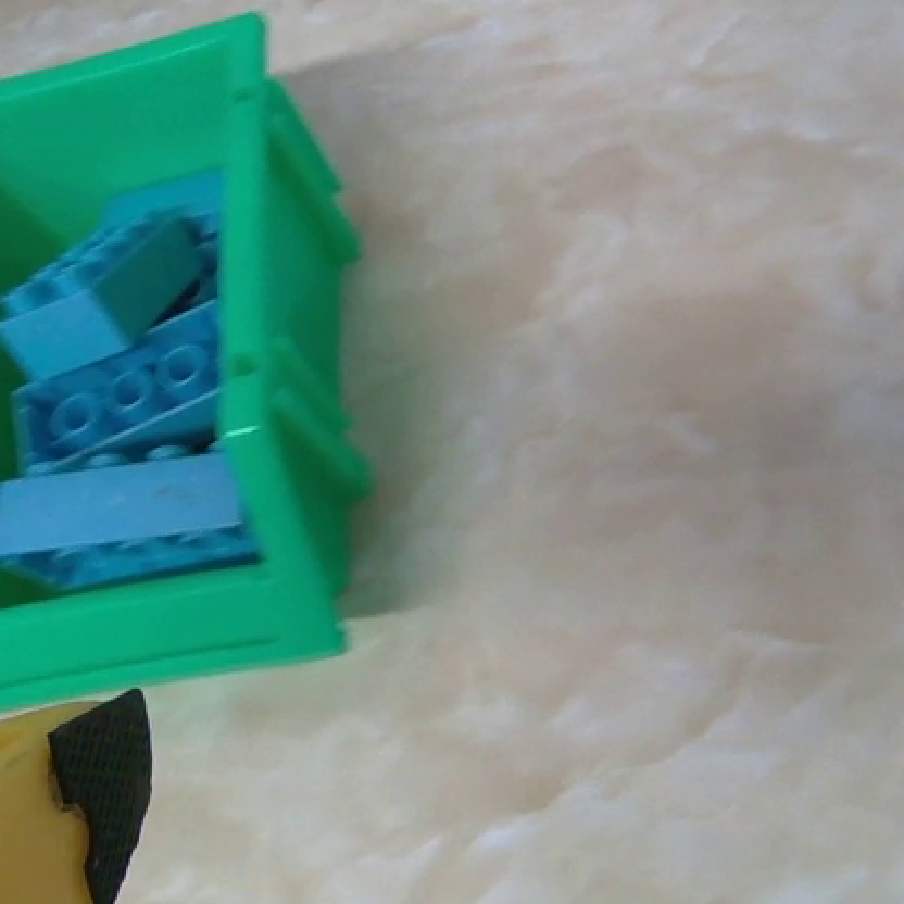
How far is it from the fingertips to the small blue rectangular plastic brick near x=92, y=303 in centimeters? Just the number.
19.3
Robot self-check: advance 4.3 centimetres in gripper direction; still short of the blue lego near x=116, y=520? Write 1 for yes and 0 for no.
1
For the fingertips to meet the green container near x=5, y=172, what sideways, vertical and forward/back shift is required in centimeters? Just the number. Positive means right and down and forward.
[-17.7, -2.6, 21.6]
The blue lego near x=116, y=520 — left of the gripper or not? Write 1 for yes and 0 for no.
1
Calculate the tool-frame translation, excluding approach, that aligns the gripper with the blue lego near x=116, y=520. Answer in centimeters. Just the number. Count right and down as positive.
[-10.1, 3.5]
